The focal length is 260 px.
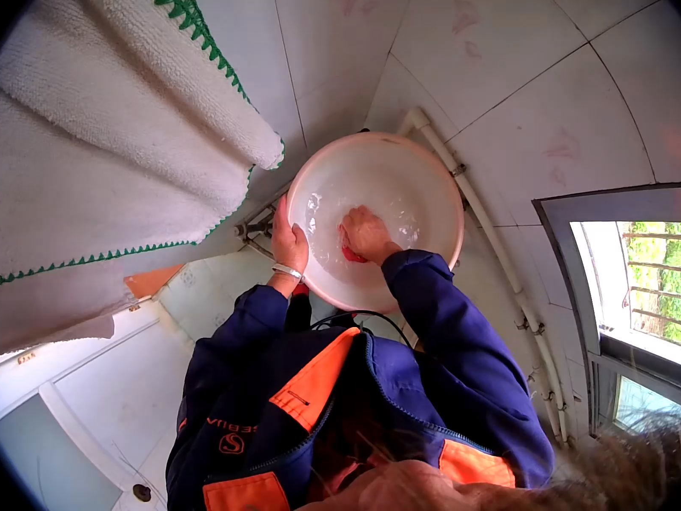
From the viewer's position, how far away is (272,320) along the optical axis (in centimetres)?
39.3

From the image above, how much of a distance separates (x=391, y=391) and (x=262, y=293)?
0.862ft

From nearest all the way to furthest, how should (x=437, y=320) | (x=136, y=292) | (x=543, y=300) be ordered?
(x=437, y=320), (x=543, y=300), (x=136, y=292)

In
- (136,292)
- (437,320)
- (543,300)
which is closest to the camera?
(437,320)

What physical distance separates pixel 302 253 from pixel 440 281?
22.7 centimetres

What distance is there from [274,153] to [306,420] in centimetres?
27.5

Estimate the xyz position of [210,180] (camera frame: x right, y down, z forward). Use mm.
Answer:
(-129, -72, 229)

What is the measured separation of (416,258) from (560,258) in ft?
0.89

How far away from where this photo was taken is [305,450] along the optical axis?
0.511ft

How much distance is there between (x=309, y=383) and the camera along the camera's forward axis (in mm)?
209

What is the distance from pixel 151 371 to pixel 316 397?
1.21m

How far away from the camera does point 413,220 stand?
56.4cm

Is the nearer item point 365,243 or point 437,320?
point 437,320

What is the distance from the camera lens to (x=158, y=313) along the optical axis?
1.22 metres

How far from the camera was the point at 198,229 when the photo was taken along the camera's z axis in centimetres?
37.0

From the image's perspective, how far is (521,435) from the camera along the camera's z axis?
0.14m

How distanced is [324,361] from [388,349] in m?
0.08

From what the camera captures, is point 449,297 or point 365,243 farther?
point 365,243

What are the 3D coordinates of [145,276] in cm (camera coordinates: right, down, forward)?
(-113.8, 13.1, 121.3)

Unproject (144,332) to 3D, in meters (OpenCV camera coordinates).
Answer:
(-1.054, 0.419, 1.078)

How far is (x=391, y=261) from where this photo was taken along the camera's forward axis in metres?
0.47

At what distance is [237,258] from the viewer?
1.23m
